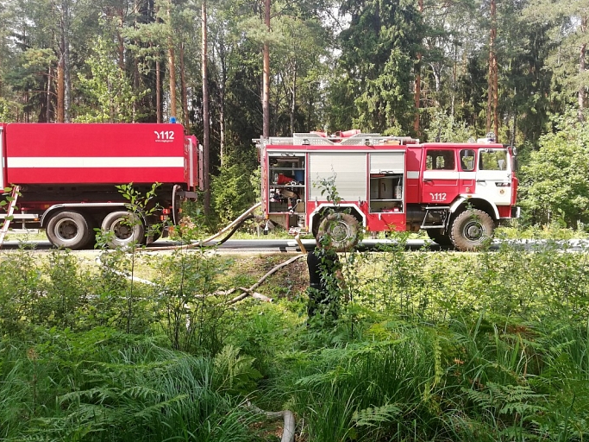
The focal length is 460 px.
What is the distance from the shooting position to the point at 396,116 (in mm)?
25528

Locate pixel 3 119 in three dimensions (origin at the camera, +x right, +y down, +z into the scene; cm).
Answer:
(-1422, -494, 2268)

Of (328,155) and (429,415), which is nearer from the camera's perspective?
(429,415)

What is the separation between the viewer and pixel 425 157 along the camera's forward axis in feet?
38.4

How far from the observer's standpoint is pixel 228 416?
2.66 meters

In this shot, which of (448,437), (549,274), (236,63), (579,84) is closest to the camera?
(448,437)

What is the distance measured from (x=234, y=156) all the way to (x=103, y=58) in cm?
923

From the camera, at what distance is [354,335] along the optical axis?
148 inches

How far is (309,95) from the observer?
33.6m

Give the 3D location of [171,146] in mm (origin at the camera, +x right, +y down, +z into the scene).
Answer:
(-3055, -1849, 11460)

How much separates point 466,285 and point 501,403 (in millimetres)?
2722

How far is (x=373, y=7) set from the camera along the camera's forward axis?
26.3 meters

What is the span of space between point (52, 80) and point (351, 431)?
37.3 m

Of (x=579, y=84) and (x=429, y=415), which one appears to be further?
(x=579, y=84)

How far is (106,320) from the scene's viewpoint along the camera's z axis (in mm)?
4055

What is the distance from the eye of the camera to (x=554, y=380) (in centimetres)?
257

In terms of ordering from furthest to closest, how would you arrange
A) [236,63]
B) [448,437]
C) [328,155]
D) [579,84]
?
[236,63] → [579,84] → [328,155] → [448,437]

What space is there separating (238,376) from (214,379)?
7.4 inches

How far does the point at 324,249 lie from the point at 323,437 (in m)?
2.09

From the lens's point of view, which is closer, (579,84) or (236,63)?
(579,84)

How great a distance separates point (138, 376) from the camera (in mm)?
2791

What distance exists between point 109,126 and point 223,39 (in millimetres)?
23618

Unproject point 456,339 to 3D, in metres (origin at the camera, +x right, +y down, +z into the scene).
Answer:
(1.12, 0.82, 3.17)
